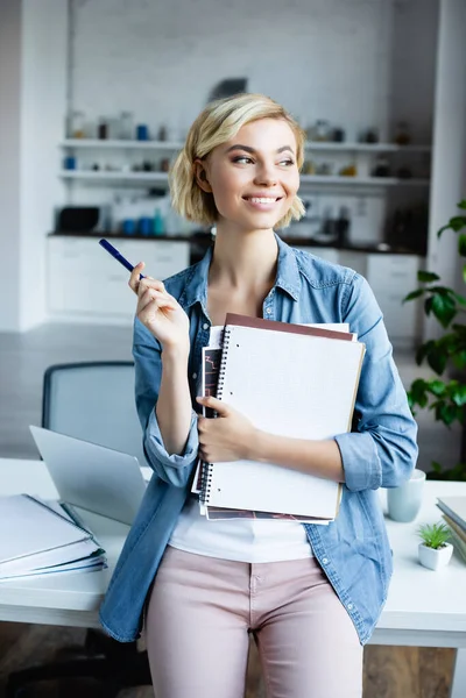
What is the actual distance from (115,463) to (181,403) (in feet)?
0.84

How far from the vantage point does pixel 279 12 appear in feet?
28.6

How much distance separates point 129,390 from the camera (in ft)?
7.43

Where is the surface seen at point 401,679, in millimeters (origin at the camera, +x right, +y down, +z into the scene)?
(450, 887, 2344)

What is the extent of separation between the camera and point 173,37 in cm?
882

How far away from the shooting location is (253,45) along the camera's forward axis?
8.77 m

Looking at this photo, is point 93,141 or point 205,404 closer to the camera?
point 205,404

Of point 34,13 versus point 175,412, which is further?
point 34,13

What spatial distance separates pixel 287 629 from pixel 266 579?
0.07 metres

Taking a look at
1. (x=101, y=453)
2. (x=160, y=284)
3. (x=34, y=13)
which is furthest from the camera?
(x=34, y=13)

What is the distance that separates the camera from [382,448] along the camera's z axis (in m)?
1.28

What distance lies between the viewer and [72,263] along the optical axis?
850cm

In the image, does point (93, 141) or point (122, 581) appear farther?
point (93, 141)

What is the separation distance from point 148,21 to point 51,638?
7.51m

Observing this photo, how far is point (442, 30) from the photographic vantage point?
7172mm

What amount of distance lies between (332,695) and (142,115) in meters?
8.43

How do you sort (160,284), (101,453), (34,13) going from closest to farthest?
(160,284)
(101,453)
(34,13)

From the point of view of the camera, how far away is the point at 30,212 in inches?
316

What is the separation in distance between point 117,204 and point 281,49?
2286 mm

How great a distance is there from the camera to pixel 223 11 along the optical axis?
8703mm

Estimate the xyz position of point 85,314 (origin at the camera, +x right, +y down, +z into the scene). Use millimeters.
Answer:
(-1451, -338, 8625)

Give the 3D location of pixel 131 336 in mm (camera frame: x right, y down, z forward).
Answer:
(-897, -108, 7707)

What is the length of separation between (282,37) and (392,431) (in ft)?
26.7
